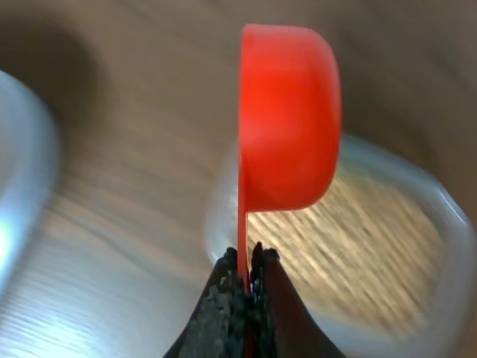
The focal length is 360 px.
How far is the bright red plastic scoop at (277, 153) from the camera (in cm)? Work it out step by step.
Actual span ≈ 2.8 cm
Opposite edges: (240, 153), (338, 154)
Span in pixels = √((338 - 240)² + (154 - 153)²) = 98 px
Distance from the camera = focal length · actual span / span in pixels = 360 · 2.8 / 98 = 10.3 cm
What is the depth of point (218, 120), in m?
0.304
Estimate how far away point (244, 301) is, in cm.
7.5
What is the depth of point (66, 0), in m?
0.306
